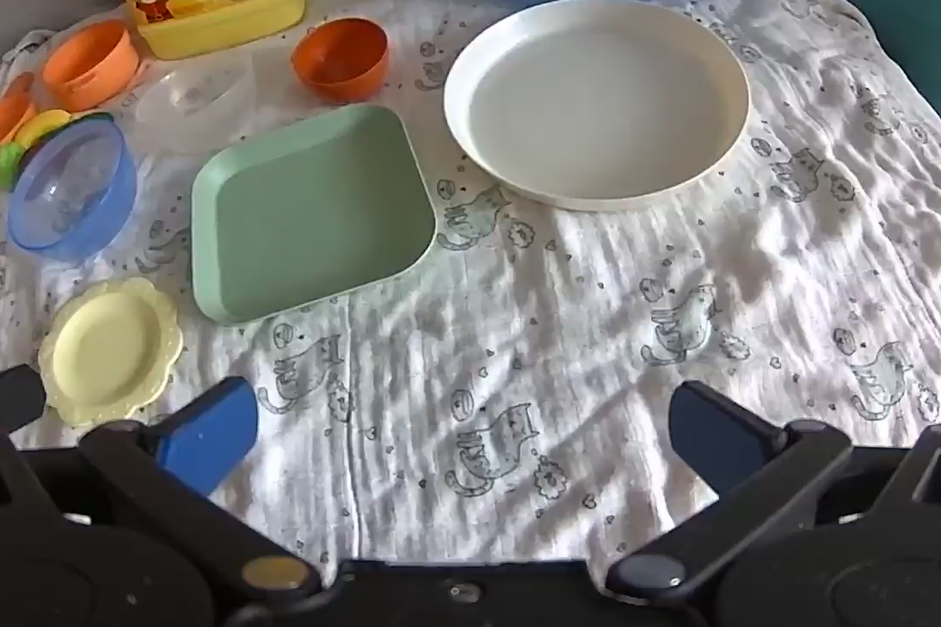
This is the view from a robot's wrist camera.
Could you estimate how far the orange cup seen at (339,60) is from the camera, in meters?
0.439 m

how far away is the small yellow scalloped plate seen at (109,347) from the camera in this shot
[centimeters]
32.7 cm

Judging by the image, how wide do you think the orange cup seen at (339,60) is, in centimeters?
6.6 cm

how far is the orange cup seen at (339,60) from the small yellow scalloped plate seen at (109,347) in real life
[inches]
9.8 in

